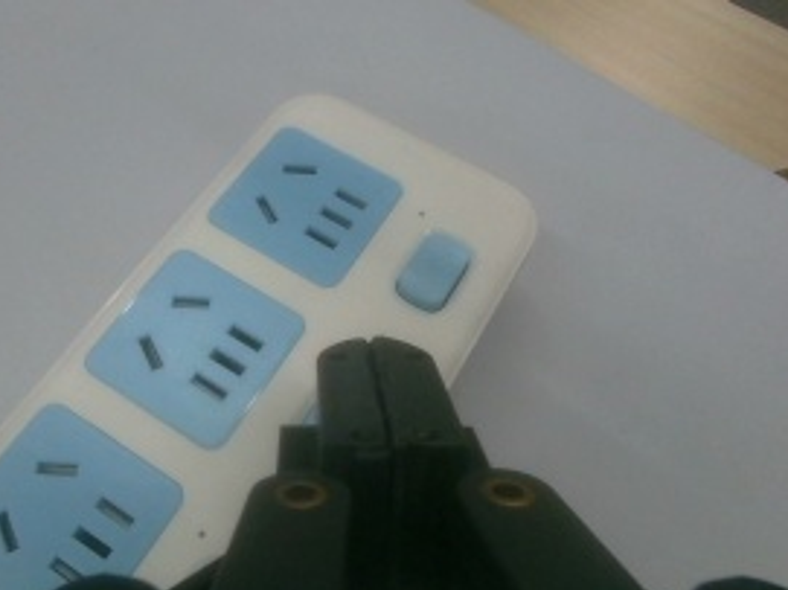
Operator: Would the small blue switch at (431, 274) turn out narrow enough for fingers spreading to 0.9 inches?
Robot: Yes
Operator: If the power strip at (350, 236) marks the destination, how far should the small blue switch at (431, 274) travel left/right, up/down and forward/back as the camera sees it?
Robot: Left 0.7 inches, up 0.4 inches, forward 0.2 inches
